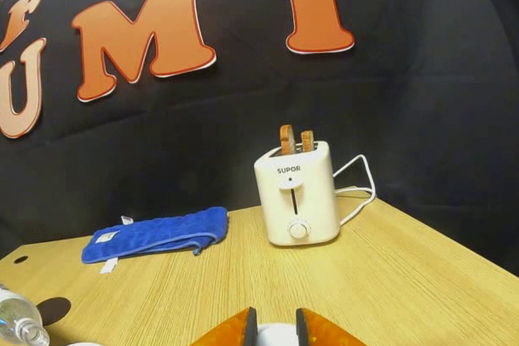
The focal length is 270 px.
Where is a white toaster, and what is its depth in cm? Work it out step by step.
Location: (294, 179)
Endpoints: (260, 201), (334, 189)
Apparent size = sqrt((334 - 260)^2 + (201 - 189)^2) = 75 px
Physical size ≈ 12.0 cm
Distance = focal length * physical size / apparent size = 270 * 12.0 / 75 = 43.2 cm
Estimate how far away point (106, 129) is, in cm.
56.8
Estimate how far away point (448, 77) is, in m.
0.486
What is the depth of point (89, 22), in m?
0.433
